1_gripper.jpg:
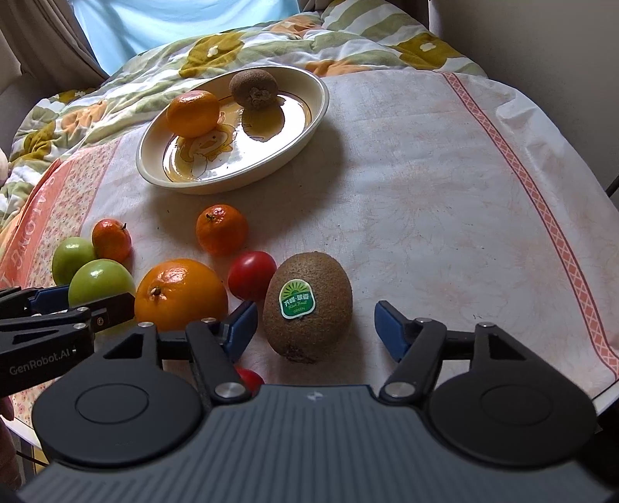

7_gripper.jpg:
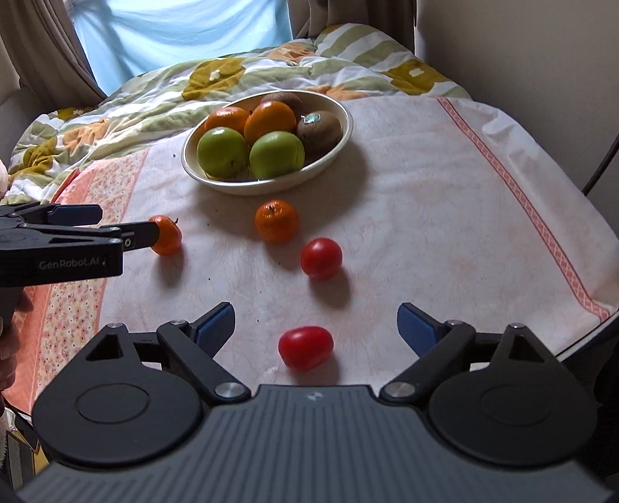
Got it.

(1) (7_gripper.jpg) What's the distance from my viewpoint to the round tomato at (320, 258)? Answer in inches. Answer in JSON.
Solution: {"value_in": 8.3}
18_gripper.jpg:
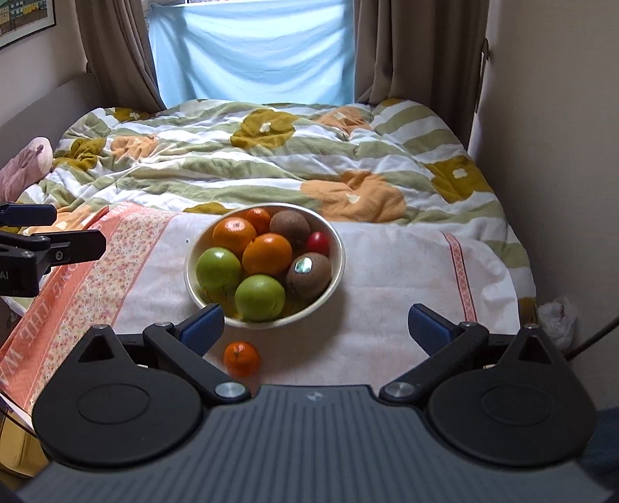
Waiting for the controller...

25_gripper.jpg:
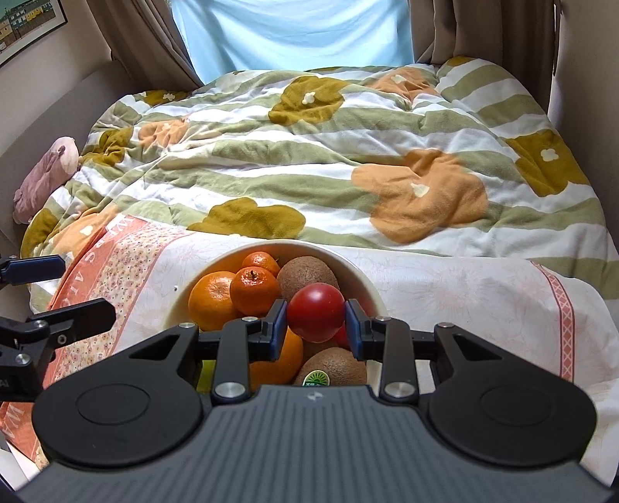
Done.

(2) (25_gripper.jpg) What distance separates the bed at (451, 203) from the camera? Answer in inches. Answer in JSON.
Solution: {"value_in": 19.9}
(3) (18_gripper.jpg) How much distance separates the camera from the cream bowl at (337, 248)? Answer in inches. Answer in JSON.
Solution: {"value_in": 14.1}
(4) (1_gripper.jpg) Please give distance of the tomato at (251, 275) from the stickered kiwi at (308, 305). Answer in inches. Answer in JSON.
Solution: {"value_in": 1.9}
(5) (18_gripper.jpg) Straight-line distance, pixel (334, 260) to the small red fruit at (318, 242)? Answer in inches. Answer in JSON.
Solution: {"value_in": 1.2}
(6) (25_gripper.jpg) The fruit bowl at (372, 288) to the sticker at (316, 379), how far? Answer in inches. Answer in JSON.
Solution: {"value_in": 3.2}
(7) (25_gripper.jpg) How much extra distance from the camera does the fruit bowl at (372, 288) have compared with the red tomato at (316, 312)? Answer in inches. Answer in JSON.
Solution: {"value_in": 3.3}
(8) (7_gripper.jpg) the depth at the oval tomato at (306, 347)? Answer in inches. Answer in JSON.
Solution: {"value_in": 6.8}
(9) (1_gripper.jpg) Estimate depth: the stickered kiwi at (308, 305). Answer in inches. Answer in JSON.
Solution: {"value_in": 5.4}
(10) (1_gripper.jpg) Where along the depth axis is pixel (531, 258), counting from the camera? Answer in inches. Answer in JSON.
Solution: {"value_in": 6.7}
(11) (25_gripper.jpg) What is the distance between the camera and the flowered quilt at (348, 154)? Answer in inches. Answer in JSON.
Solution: {"value_in": 26.2}
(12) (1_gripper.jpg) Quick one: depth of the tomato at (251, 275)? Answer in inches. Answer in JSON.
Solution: {"value_in": 6.7}
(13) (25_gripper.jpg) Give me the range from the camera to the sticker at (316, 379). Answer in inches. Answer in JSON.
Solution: {"value_in": 6.8}
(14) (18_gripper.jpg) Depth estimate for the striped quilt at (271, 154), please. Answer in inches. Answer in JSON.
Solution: {"value_in": 35.9}
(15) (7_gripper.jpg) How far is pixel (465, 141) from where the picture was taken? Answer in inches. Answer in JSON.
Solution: {"value_in": 12.7}
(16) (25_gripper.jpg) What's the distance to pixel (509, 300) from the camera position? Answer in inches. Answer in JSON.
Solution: {"value_in": 8.3}
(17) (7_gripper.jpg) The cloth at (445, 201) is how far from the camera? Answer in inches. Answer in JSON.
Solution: {"value_in": 10.4}
